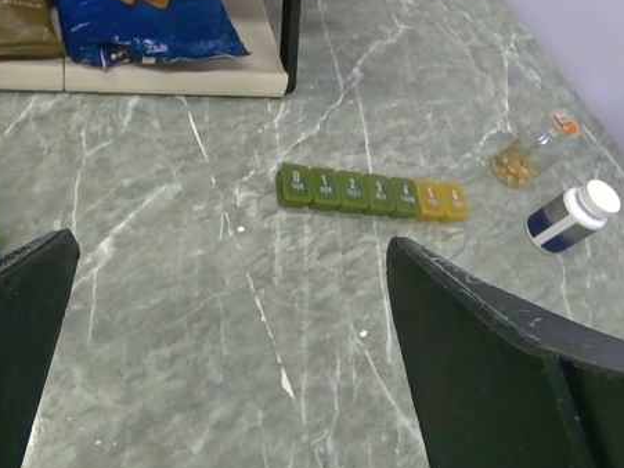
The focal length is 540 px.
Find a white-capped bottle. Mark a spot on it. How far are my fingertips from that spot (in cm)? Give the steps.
Where the fingertips would meet: at (229, 245), depth ≈ 14.9 cm
White-capped bottle: at (580, 211), depth ≈ 54.4 cm
Forward = object depth - fingertip depth = 54.4 - 14.9 = 39.5 cm
Right of the fingertips ≈ 33.9 cm
Down from the fingertips ≈ 1.3 cm
Distance = √(forward² + right² + down²) = √(39.5² + 33.9² + 1.3²) = 52.1 cm
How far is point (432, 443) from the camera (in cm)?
11.1
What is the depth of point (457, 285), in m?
0.104
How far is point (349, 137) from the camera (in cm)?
60.1
